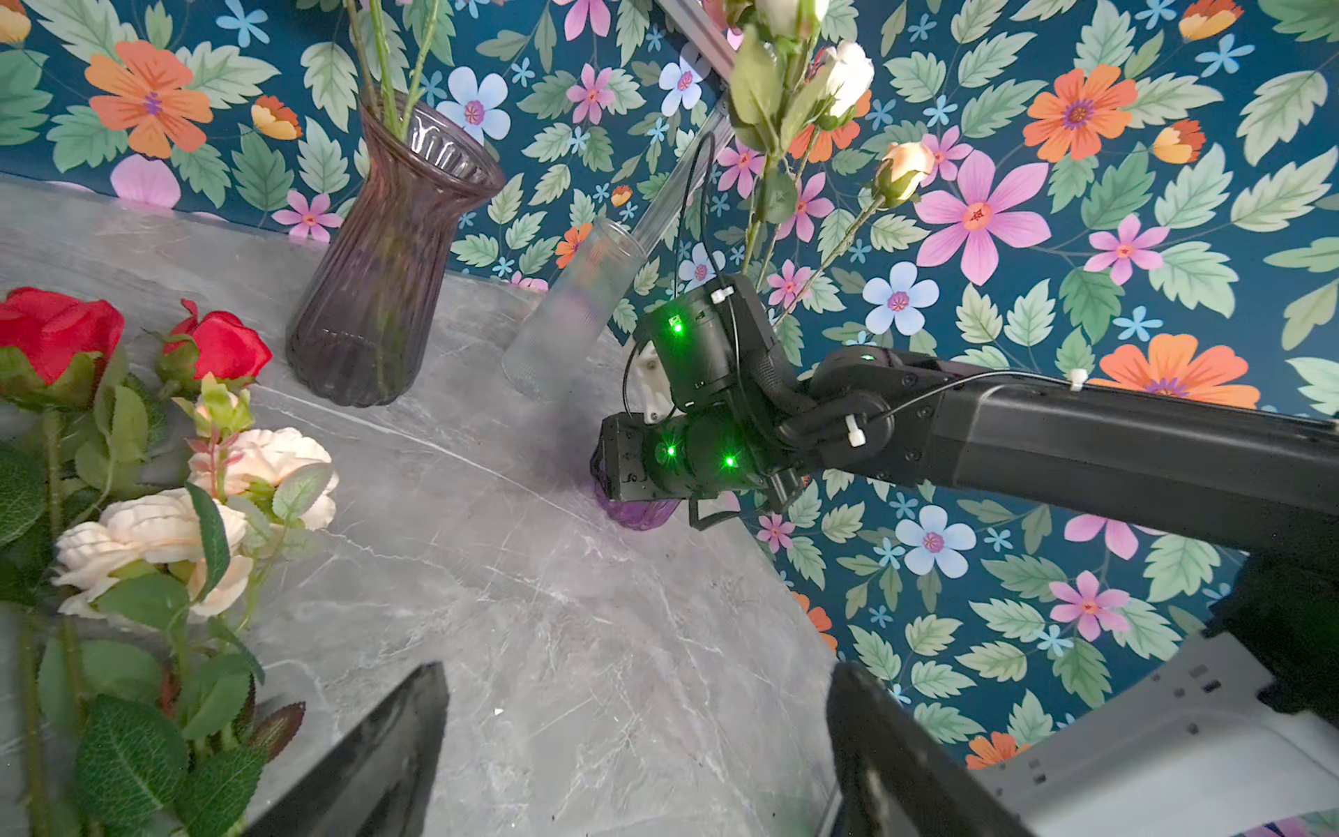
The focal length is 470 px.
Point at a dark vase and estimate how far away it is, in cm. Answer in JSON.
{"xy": [360, 323], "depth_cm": 35.8}
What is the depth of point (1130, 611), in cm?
50.2
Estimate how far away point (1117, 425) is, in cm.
20.9
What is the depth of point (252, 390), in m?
0.360
